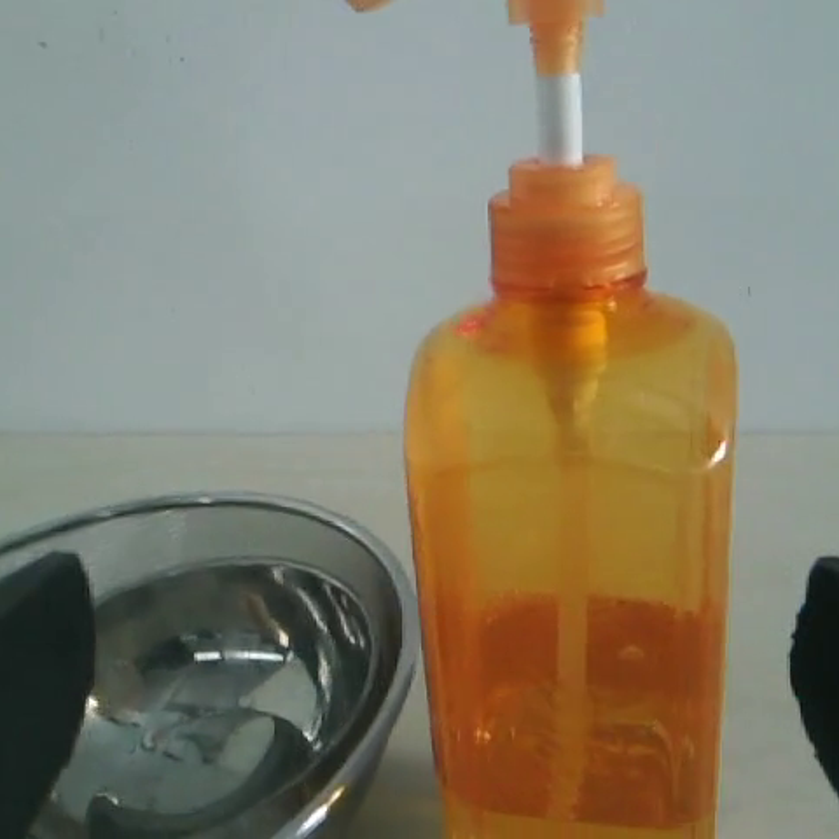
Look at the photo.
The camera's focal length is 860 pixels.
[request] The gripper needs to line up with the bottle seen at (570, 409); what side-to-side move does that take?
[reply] Around 2.6 cm right.
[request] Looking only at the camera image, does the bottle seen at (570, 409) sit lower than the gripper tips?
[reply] No.
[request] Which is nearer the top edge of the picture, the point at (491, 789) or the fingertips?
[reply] The fingertips are nearer the top of the picture than the point at (491, 789).
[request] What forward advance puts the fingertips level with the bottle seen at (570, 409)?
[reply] About 7.2 cm along the axis.
